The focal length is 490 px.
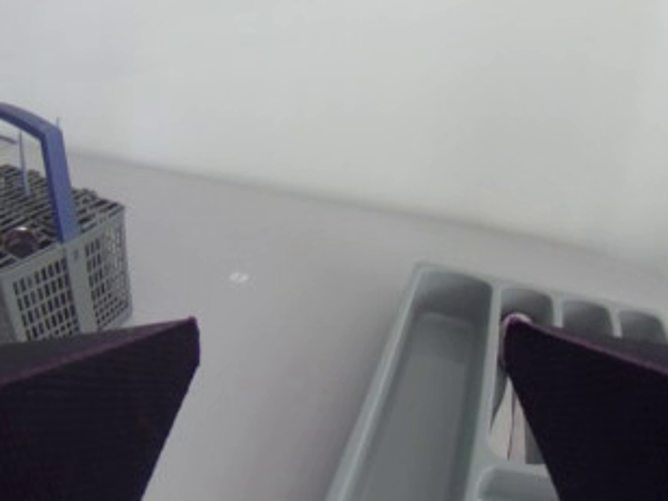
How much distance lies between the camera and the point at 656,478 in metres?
0.051

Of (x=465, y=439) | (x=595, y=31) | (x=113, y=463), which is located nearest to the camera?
(x=113, y=463)

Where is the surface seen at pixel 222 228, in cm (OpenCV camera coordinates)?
(-15.3, -2.8, 66.6)

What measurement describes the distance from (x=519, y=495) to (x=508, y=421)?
0.092 metres

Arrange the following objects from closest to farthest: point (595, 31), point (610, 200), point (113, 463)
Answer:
1. point (113, 463)
2. point (595, 31)
3. point (610, 200)

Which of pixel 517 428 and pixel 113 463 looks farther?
pixel 517 428

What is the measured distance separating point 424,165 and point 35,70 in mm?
796

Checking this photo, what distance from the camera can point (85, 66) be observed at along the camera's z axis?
80.3 cm

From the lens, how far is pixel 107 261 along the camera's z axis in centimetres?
41.4

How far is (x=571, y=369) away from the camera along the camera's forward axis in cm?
7.5

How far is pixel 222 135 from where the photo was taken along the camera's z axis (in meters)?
0.800

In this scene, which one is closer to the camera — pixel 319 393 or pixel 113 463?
pixel 113 463

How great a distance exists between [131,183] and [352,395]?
56.0cm

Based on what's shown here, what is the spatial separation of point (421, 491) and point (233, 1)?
71.1 cm

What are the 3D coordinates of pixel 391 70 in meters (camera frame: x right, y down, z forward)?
(0.084, -0.265, 0.691)

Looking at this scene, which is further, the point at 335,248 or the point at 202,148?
the point at 202,148

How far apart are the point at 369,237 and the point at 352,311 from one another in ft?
0.599

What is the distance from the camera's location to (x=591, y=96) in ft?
2.078

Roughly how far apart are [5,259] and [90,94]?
62.7 centimetres

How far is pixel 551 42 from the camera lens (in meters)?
0.614

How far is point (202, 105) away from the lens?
785mm

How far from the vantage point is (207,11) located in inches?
27.98

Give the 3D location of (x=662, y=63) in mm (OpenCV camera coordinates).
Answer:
(492, -270, 580)
